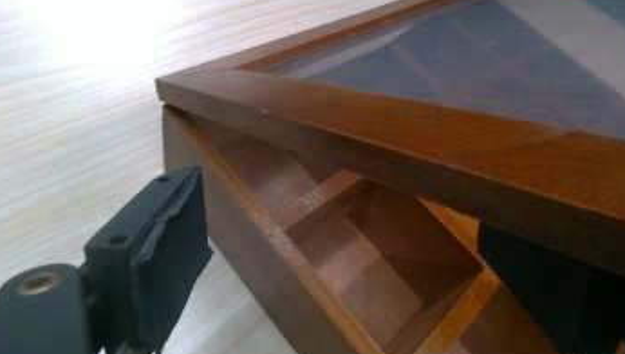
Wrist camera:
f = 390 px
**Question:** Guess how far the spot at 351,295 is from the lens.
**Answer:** 183 mm

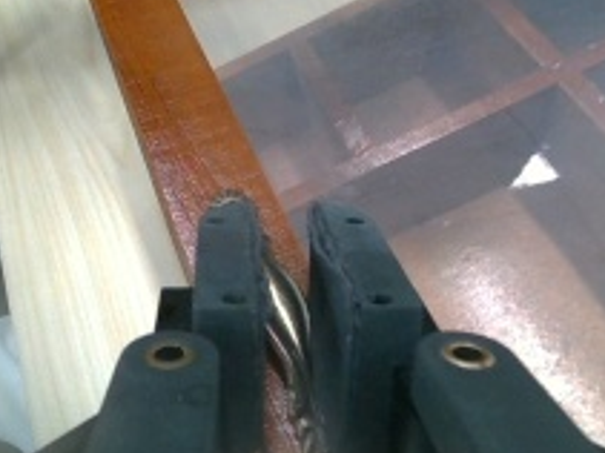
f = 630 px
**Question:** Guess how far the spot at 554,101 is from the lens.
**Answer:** 192 mm

